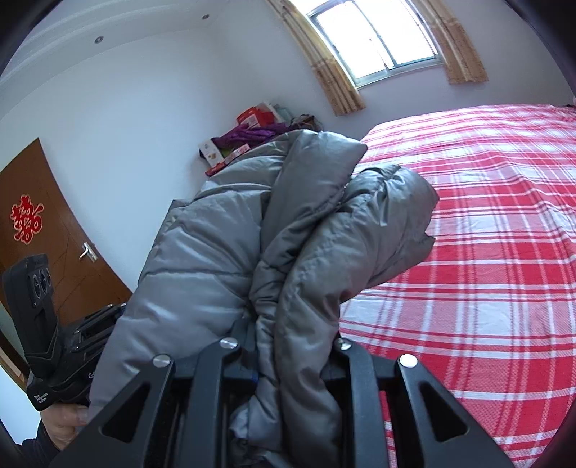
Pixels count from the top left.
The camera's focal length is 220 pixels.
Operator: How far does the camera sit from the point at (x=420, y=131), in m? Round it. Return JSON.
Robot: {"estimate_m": 0.65}
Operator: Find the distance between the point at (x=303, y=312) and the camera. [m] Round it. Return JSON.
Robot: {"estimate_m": 0.08}
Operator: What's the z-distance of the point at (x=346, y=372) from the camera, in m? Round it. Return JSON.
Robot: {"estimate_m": 0.07}
